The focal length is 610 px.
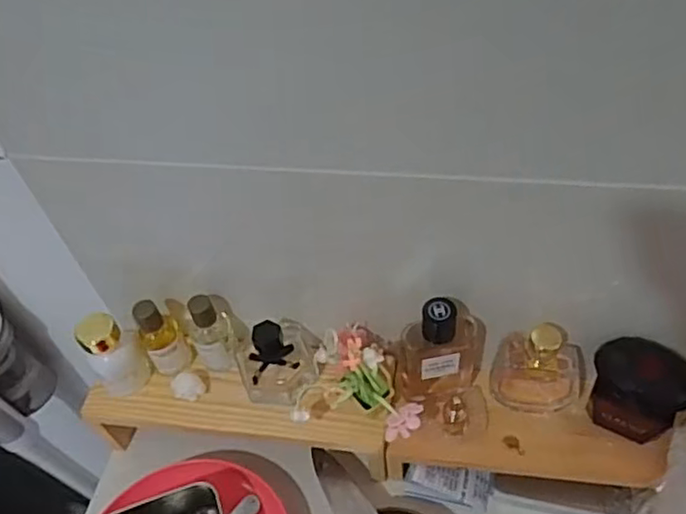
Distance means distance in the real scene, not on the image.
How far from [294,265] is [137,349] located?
0.170 metres

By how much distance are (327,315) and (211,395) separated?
13.7 cm

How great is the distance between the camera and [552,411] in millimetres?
577

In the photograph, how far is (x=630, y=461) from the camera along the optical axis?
0.546 metres

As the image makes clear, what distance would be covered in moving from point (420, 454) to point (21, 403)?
52.2cm

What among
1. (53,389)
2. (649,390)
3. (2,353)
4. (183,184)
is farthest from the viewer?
(53,389)

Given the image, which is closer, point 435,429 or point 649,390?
point 649,390

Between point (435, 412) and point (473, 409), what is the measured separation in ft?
0.132

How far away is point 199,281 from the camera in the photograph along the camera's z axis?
61.1 cm

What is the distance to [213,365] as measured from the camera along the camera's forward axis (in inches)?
24.02

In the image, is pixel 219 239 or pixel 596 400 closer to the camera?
pixel 596 400

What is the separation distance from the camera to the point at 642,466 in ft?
1.768

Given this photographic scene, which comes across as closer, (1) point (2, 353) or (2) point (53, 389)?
(1) point (2, 353)

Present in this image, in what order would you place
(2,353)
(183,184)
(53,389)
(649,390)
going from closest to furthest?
1. (649,390)
2. (183,184)
3. (2,353)
4. (53,389)

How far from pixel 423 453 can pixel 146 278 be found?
12.40 inches

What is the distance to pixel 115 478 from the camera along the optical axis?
0.655 m

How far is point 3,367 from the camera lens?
29.05 inches

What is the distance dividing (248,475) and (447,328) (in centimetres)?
25.3

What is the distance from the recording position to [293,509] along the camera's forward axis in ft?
2.004

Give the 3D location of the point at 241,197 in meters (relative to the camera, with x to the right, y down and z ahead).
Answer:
(-0.094, -0.055, 0.576)

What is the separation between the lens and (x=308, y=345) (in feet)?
1.954

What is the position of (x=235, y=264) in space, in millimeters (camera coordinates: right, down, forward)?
(-104, 8, 601)

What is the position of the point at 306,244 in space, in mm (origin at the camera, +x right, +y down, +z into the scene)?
(-34, -11, 576)
